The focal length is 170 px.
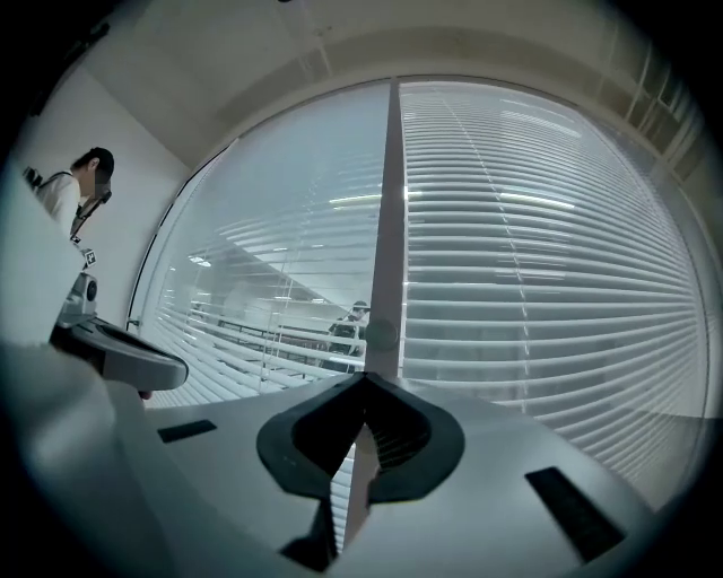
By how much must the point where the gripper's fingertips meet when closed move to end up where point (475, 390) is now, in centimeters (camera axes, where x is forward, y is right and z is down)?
(4.5, 13.1, 6.1)

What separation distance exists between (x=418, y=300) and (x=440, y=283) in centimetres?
3.4

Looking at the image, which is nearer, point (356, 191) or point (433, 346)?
point (433, 346)

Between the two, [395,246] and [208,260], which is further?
[208,260]

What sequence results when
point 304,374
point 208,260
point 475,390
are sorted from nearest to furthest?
point 475,390 → point 304,374 → point 208,260

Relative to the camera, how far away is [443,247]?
0.21m

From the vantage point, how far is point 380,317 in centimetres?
18.9

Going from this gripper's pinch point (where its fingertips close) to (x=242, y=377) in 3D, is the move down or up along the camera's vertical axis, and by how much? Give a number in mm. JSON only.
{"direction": "down", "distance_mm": 101}

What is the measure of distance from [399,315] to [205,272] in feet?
1.58

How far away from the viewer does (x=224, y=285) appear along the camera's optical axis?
1.021 feet

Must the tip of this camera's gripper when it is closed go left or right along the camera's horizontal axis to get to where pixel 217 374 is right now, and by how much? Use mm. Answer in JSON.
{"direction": "left", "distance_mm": 273}

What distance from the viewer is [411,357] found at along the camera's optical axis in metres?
0.18

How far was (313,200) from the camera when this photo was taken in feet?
1.02

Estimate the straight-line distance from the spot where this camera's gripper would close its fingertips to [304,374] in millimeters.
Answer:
145

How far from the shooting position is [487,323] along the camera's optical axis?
0.17m

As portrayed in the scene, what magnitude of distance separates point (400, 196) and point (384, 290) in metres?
0.15

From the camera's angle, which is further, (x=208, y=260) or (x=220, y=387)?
(x=208, y=260)

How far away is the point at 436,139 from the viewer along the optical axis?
28.9cm

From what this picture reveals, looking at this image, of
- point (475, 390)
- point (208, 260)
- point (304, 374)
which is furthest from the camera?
point (208, 260)

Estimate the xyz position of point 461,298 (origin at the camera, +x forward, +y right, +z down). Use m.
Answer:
(0.186, 0.117, 0.014)

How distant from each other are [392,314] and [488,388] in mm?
141

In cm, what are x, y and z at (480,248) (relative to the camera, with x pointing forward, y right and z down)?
(19.9, 15.8, -5.1)

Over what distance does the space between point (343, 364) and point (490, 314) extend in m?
0.19

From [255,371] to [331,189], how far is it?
0.36 metres

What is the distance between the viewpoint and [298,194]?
1.082 feet

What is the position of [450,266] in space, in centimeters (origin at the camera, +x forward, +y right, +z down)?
(20.0, 11.0, -2.5)

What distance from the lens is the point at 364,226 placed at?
25.7 centimetres
